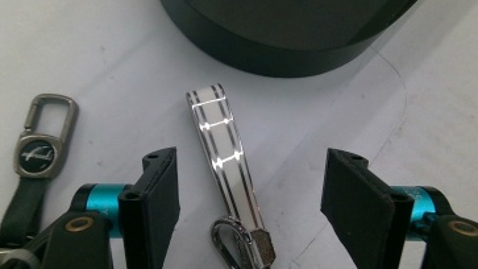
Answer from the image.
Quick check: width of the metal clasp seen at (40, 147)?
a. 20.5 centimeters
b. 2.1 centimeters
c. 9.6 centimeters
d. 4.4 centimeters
b.
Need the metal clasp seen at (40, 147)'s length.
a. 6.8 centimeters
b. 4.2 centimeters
b.
